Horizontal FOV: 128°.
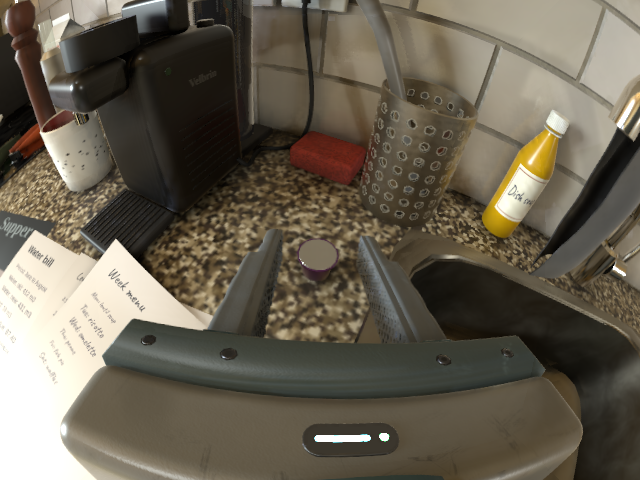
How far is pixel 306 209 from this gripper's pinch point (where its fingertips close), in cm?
11.9

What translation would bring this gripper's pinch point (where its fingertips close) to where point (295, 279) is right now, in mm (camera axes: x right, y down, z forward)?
(-23, 30, 52)

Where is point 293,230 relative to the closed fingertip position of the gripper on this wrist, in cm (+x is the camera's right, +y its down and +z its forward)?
(-2.8, -1.6, 8.9)

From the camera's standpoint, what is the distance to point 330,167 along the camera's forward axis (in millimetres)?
340

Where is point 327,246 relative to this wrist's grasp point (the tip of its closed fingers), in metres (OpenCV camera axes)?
(0.006, 0.000, 0.044)

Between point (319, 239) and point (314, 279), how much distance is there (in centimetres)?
3.6

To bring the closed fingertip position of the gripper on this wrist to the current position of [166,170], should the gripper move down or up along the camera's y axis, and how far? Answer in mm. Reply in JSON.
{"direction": "up", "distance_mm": 72}

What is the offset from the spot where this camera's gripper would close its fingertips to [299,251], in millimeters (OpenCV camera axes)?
(-18, 4, 37)

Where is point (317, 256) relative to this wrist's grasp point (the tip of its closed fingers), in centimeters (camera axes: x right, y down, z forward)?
(-0.3, 0.8, 3.6)

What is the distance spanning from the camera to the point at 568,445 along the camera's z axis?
3.8 centimetres

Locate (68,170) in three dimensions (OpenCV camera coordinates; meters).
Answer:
(-0.342, -0.095, 0.277)

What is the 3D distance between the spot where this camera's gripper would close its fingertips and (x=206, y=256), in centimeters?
12.6

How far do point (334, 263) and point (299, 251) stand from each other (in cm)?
3.2

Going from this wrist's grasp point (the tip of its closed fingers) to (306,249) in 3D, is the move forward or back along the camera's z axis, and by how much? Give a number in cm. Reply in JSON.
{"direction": "forward", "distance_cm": 3.9}

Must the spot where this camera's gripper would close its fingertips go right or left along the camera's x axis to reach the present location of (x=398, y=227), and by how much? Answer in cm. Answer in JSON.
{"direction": "right", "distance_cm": 8.7}

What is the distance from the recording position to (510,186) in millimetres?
275

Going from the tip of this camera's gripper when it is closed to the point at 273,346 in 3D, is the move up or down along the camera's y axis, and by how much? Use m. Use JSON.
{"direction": "down", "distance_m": 0.023}

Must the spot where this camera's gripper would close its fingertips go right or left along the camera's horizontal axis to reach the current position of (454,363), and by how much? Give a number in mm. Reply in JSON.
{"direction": "right", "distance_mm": 37}

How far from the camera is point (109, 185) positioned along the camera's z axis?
1.059ft

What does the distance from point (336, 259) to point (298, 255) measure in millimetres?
32
